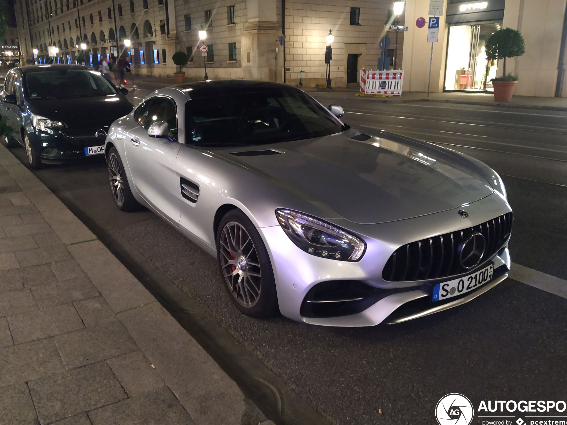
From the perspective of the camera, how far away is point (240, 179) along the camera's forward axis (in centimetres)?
334

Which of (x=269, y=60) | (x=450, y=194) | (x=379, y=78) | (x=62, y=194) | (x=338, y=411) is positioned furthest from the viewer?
(x=269, y=60)

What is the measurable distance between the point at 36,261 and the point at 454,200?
11.3 ft

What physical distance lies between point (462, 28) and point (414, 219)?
26827mm

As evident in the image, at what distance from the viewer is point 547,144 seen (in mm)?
10040

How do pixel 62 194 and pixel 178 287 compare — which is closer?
pixel 178 287

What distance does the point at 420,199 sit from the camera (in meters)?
3.08

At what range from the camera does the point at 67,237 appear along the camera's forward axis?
4.86 metres

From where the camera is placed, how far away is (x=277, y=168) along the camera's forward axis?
11.3ft

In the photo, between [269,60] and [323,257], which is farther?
[269,60]

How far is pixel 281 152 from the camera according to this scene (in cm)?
386

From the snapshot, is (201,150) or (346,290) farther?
(201,150)

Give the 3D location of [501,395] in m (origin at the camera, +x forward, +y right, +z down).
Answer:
(2.61, 1.14, 0.95)

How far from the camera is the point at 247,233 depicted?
318cm

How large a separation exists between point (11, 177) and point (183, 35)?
132 feet

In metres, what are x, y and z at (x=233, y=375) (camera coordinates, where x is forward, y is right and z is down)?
(2.86, -0.29, 0.94)

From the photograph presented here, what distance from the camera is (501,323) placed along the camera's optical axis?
3251 millimetres

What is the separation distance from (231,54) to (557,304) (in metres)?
38.2

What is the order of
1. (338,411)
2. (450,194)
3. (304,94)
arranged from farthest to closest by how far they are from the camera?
(304,94), (450,194), (338,411)

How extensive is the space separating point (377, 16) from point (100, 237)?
1604 inches

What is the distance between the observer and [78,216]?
5859 millimetres

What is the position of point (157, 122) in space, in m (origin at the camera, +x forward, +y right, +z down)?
(4.45, -1.14, -0.81)

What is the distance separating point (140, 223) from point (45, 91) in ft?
14.9
